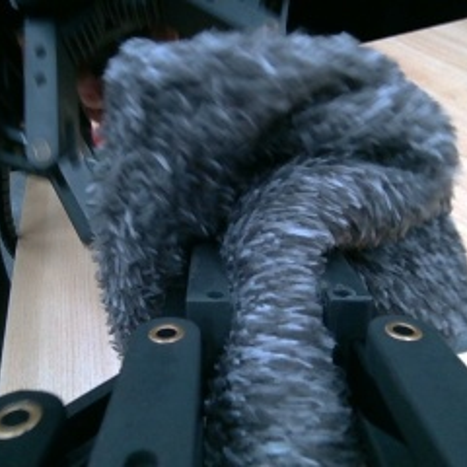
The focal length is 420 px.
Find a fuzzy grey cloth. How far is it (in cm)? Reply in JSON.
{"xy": [281, 176], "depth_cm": 8.5}
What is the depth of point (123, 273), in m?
0.09
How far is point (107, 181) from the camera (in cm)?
8.1
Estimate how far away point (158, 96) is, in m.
0.08
